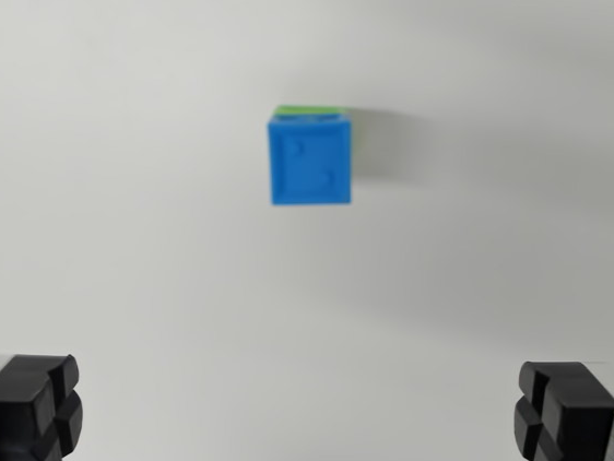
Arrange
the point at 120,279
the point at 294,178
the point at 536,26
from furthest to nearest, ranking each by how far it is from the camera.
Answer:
1. the point at 120,279
2. the point at 536,26
3. the point at 294,178

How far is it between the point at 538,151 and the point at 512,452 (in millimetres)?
293

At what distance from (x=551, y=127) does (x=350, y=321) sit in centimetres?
23.6

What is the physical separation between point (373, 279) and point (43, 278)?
0.293 metres

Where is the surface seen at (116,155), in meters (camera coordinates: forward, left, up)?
(0.463, 0.159, 0.062)

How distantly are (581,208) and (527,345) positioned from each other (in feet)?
0.437

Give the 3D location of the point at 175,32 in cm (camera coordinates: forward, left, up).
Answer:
(43.4, 10.3, 15.5)

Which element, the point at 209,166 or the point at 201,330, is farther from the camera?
the point at 201,330

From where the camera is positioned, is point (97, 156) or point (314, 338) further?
point (314, 338)

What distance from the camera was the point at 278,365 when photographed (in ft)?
1.696

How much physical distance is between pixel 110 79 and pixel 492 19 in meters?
0.302

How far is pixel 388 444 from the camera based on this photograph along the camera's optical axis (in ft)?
1.769

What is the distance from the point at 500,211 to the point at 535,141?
6.3cm

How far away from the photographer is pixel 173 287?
1.629 feet

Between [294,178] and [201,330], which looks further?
[201,330]

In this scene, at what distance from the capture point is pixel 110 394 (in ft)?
1.735

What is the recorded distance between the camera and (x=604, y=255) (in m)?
0.478

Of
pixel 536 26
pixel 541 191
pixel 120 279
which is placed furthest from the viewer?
pixel 120 279

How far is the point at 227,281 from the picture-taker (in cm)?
49.4

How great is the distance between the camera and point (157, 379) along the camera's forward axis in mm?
524

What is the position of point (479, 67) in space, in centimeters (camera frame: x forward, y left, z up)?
(43.6, -13.5, 12.9)

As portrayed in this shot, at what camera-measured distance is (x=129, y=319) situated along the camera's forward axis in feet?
1.661

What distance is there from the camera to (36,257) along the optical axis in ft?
1.608
